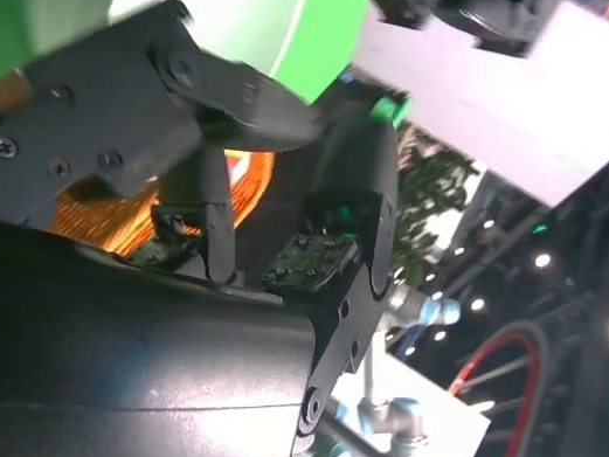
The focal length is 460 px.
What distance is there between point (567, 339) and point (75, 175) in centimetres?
453.7

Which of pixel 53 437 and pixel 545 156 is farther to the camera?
pixel 545 156

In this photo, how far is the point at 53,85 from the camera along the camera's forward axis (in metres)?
0.09

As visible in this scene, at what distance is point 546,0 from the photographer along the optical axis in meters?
0.21

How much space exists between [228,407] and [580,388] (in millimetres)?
4090

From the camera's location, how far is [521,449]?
3642mm

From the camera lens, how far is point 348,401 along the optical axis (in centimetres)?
177.4

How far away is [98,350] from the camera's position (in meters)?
0.07

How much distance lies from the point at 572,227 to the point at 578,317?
3.671 feet

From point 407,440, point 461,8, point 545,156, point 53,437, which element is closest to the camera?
point 53,437

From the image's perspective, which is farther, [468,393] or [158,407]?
[468,393]

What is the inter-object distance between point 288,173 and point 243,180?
515mm

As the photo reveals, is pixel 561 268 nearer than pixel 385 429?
No

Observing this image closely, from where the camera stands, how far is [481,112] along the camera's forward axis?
7.939 feet

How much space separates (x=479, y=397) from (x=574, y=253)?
1.77m

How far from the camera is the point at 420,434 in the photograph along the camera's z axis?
165.8 centimetres

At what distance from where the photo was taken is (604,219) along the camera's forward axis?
4143 mm

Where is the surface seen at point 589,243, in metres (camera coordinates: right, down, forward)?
(2.730, 0.146, 4.199)

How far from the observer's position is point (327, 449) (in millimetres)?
1391

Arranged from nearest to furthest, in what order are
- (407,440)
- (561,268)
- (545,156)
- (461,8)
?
(461,8) → (407,440) → (545,156) → (561,268)

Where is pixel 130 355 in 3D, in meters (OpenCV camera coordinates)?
(-0.027, 0.020, 0.072)

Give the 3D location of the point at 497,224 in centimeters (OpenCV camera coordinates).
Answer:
(223.2, -4.2, 514.5)

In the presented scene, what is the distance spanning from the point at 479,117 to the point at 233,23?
238.1 cm
